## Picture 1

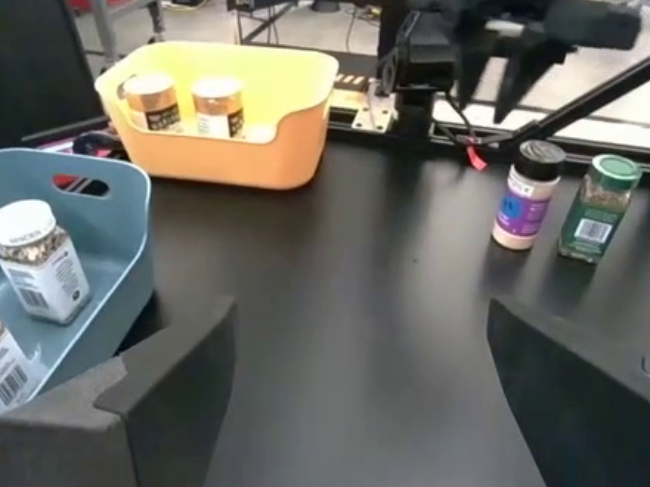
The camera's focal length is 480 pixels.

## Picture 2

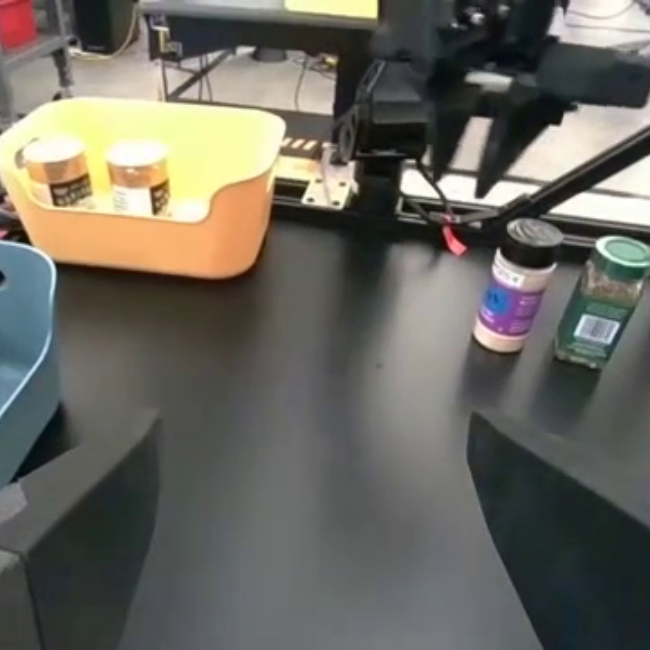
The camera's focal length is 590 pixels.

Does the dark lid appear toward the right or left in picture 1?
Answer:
Right.
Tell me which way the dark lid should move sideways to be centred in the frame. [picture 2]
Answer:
Left.
